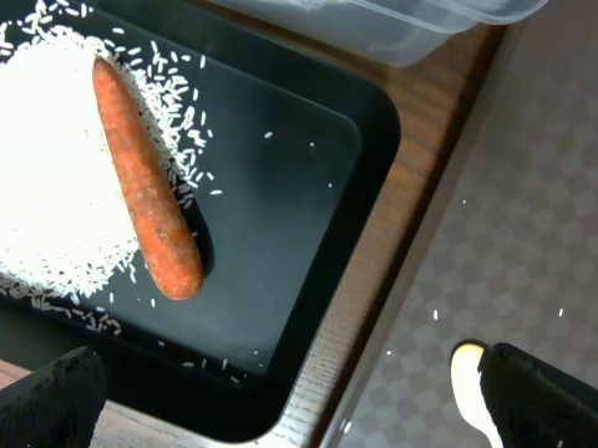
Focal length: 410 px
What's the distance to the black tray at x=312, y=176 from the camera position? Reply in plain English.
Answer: The distance between the lens and the black tray at x=312, y=176 is 22.5 cm.
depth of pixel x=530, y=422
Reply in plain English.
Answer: The camera is separated from pixel x=530, y=422 by 8.0 cm.
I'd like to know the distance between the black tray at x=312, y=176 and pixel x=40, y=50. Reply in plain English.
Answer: The Euclidean distance from the black tray at x=312, y=176 to pixel x=40, y=50 measures 16.1 cm.
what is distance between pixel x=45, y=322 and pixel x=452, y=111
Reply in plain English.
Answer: The vector from pixel x=45, y=322 to pixel x=452, y=111 has a length of 25.7 cm.
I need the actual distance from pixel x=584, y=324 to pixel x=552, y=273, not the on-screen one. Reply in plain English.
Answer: Pixel x=552, y=273 lies at a distance from pixel x=584, y=324 of about 3.7 cm.
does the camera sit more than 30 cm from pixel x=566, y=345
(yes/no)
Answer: no
